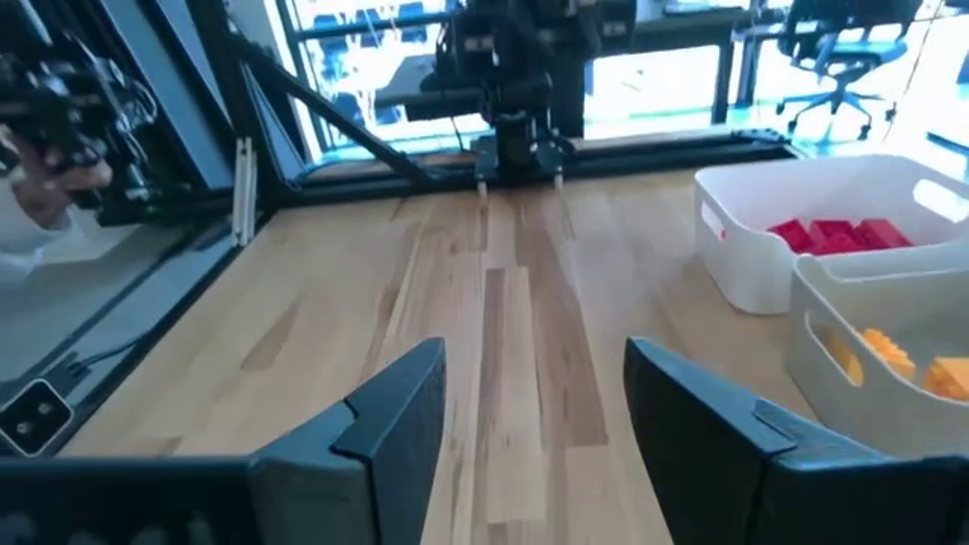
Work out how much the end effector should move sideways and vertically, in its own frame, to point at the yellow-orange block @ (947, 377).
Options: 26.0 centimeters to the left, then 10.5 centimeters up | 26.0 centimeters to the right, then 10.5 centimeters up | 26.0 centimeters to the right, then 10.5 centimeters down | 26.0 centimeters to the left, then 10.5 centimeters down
26.0 centimeters to the right, then 10.5 centimeters down
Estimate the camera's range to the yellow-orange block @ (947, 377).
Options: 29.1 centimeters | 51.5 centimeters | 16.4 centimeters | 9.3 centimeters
29.1 centimeters
